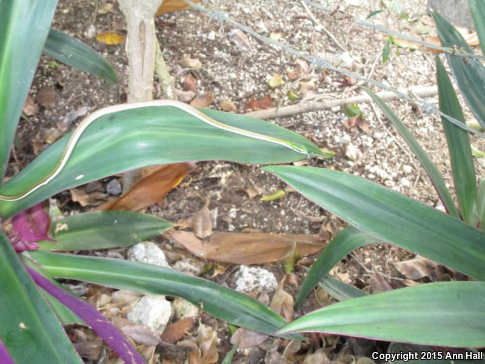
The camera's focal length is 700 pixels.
Input: Need the brown dry leaf seen at (247,246)'s length.
Output: 183 millimeters or so.
Input: Need the white rock seen at (254,279)'s length.
Output: 50 millimeters or so.
Input: Need the green leaf seen at (165,285)'s length.
Output: 264 millimeters or so.
